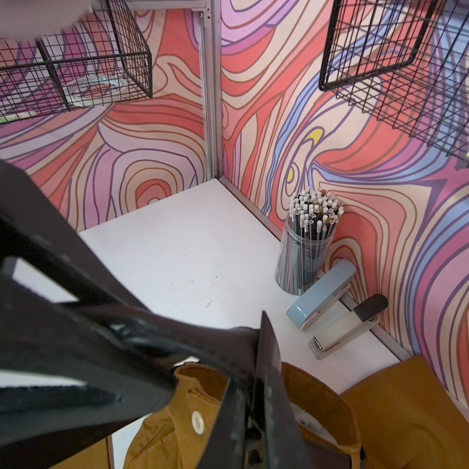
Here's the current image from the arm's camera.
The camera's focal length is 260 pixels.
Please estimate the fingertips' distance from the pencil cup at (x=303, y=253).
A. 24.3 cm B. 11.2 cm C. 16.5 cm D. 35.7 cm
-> D
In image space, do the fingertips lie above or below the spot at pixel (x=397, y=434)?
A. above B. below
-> A
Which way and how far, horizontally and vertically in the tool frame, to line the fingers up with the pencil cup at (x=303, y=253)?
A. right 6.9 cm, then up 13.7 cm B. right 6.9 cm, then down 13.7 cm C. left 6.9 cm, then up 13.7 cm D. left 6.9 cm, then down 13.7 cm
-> B
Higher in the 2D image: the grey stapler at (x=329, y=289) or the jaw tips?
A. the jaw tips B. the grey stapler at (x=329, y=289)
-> B
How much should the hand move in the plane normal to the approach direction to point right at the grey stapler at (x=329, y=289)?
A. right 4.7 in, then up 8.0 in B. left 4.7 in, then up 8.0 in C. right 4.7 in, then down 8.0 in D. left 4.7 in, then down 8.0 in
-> C
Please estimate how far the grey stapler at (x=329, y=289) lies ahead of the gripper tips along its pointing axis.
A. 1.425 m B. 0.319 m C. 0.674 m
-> B
